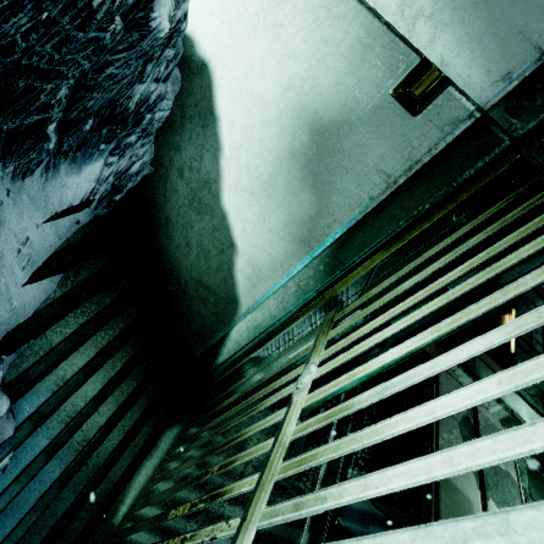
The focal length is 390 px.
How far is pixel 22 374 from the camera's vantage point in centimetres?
165

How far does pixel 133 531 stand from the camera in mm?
1967

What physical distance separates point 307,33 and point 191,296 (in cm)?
162

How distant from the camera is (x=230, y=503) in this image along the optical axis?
9.20 ft

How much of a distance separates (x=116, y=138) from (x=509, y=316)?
8.05 meters

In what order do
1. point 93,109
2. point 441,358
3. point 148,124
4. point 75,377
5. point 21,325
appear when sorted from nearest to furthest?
point 441,358, point 93,109, point 21,325, point 148,124, point 75,377

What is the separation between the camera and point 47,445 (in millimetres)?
1828

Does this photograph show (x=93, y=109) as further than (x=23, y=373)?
No

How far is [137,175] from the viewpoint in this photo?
2.04 m

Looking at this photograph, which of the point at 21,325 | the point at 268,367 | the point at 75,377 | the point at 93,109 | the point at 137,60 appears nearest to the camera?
the point at 137,60

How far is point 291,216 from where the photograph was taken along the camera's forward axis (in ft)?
6.56

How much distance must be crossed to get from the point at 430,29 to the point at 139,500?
2.86 m

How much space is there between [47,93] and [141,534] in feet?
7.99

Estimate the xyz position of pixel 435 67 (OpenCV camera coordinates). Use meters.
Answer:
(0.61, -0.77, 1.51)

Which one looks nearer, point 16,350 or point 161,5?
point 161,5

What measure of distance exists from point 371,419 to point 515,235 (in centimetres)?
339

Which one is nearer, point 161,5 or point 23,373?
point 161,5

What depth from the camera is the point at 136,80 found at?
61.0 inches

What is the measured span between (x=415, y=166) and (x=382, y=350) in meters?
1.05

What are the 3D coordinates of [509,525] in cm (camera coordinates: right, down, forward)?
(35, 38, 67)

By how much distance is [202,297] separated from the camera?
248 cm

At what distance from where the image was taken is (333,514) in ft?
10.9

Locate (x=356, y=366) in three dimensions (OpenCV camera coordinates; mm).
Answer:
(470, 535, 2382)
